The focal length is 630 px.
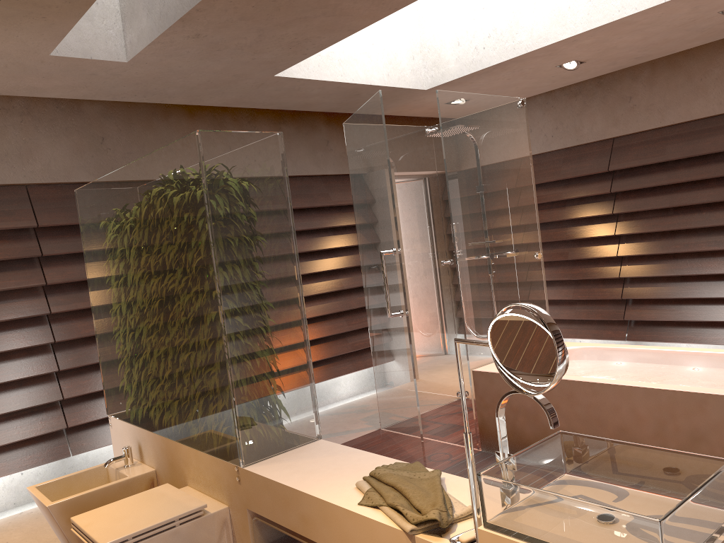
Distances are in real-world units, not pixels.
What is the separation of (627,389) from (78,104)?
388 centimetres

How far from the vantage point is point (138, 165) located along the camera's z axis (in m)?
2.60

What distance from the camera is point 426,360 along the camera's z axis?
484 cm

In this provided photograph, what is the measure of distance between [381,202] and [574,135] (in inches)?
112

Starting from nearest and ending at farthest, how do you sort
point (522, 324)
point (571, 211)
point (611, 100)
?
1. point (522, 324)
2. point (611, 100)
3. point (571, 211)

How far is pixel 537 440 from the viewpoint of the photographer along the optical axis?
3.51 metres

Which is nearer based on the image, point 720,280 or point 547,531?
point 547,531

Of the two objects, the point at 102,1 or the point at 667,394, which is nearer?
the point at 667,394

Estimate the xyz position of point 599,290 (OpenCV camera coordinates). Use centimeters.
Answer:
(218, 18, 576)

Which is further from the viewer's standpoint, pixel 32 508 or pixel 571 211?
pixel 571 211

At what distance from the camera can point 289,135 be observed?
542cm

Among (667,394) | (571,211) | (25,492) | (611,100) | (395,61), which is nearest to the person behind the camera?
(667,394)

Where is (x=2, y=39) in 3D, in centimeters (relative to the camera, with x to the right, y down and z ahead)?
(-169, -109, 294)

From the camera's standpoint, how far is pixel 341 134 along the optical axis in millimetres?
5795

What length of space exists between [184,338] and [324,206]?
333cm

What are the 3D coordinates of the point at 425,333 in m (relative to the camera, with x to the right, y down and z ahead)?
(0.49, 0.48, 4.85)

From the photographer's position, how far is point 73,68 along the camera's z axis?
3.47 meters

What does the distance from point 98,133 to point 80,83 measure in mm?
670

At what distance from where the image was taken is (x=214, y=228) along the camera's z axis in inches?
86.4

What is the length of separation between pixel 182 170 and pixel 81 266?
2.33 m

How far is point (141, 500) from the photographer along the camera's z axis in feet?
7.91

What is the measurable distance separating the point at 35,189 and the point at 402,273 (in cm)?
253

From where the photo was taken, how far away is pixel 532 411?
3510mm
